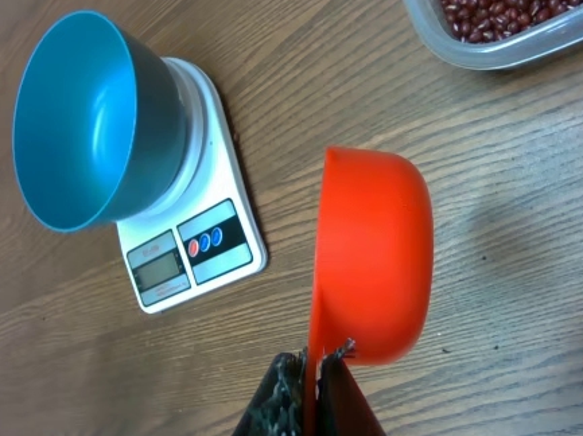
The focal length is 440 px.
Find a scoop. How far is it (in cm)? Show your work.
Pixel: (374, 221)
Endpoints: (313, 272), (430, 282)
Size in the image = sqrt((430 - 313)^2 + (282 - 272)^2) = 117 px
Physical size ≈ 2.9 cm
Depth = focal length * physical size / size in the image = 440 * 2.9 / 117 = 10.9 cm
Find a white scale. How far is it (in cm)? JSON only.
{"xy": [193, 246], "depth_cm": 37.2}
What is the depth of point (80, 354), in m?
0.482
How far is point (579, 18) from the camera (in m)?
0.188
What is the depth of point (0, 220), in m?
0.586
